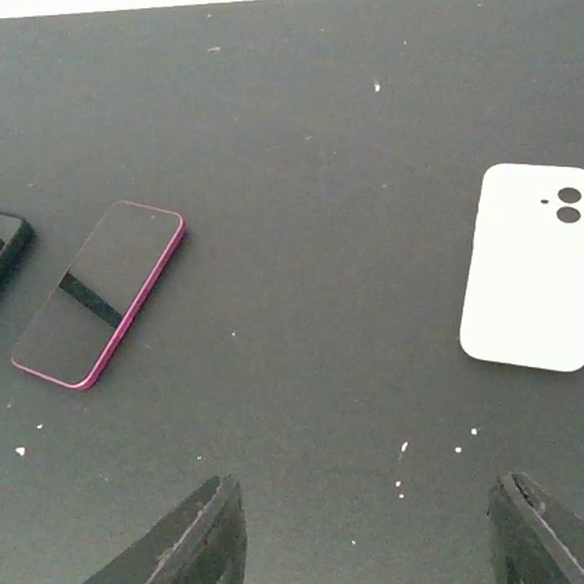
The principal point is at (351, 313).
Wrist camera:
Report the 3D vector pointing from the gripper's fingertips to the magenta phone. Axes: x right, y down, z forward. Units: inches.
[-8.0, -0.4, 11.1]
